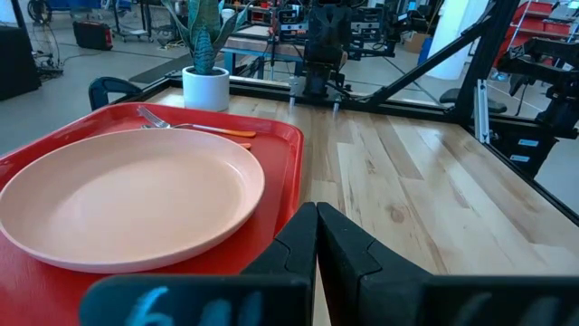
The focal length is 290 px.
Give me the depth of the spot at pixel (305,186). 403 millimetres
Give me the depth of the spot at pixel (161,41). 5388 millimetres
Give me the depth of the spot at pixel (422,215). 372 millimetres
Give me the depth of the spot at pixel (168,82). 721 millimetres
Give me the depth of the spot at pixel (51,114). 2580 millimetres
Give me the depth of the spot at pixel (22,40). 2866 millimetres
